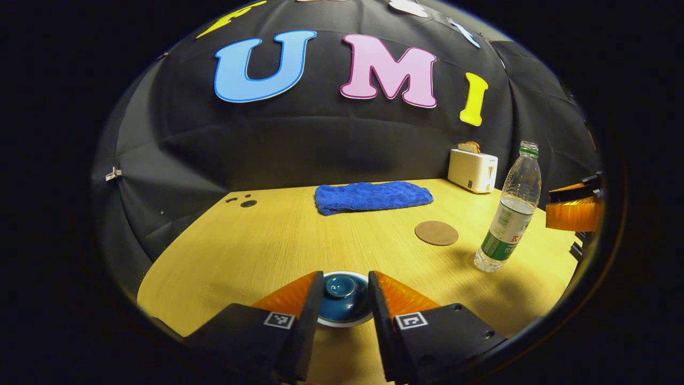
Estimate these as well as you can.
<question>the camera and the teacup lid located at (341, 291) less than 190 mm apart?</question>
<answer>Yes.</answer>
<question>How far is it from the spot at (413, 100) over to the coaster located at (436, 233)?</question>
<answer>490 mm.</answer>
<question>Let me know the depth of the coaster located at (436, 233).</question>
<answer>313 mm.</answer>
